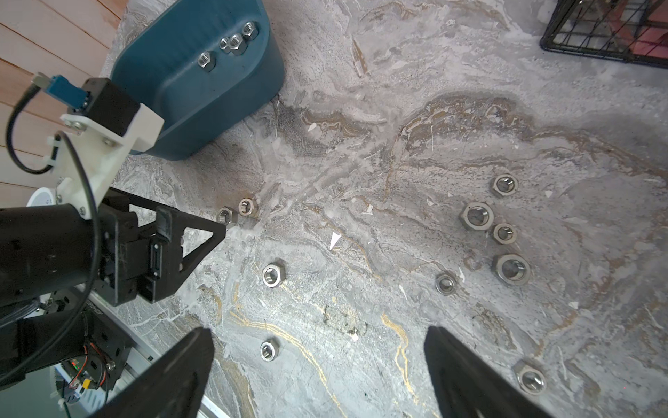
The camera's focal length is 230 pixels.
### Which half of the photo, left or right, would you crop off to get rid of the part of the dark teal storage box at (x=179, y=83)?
Left.

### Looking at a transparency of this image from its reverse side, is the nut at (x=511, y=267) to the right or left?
Left.

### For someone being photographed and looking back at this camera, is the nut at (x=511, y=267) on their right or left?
Left.

